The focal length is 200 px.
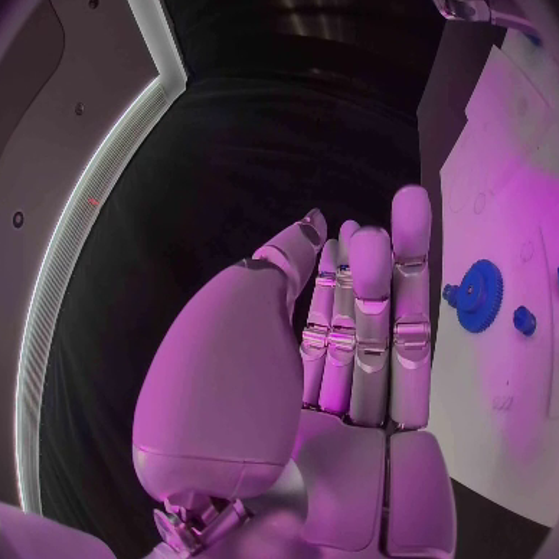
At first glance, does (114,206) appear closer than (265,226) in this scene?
No

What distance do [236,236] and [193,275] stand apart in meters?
0.185

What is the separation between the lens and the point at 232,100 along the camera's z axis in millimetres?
897

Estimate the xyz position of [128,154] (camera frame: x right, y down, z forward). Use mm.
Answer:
(-1068, -729, 1064)

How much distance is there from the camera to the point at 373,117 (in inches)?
26.24

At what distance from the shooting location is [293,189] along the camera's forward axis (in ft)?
2.111

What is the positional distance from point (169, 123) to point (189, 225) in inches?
33.84

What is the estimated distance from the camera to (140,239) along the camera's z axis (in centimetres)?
77.3

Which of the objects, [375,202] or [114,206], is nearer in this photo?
[375,202]

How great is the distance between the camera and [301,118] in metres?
0.728

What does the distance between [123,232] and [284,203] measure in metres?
0.854

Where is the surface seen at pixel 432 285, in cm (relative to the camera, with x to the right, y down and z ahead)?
(24.7, 0.5, 26.1)

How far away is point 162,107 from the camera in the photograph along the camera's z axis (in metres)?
1.151

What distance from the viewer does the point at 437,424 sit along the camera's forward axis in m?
0.157

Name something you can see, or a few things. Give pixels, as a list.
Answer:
- gear (480, 293)

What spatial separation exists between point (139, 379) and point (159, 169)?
852 mm

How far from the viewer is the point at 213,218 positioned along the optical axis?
2.256 feet

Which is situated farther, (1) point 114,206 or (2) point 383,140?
(1) point 114,206
